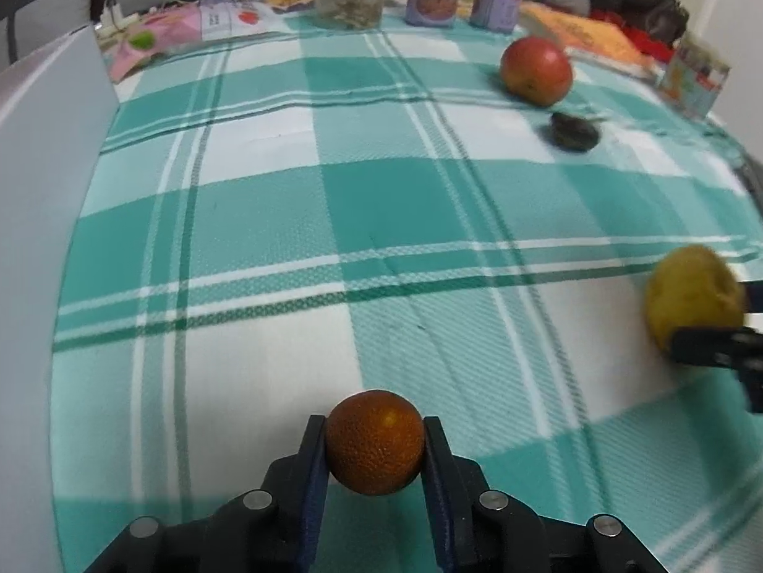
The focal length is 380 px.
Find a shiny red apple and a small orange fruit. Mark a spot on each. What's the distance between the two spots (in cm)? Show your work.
Shiny red apple: pixel (536, 69), depth ≈ 24.0 cm
Small orange fruit: pixel (375, 432), depth ≈ 9.8 cm
Gap across the image ≈ 27.6 cm
Depth gap = 24.0 - 9.8 = 14.2 cm
Total distance = √(gap across the image² + depth gap²) = √(27.6² + 14.2²) = 31.0 cm
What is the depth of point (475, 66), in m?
0.308
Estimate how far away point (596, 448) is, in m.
0.144
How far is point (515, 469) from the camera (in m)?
0.140
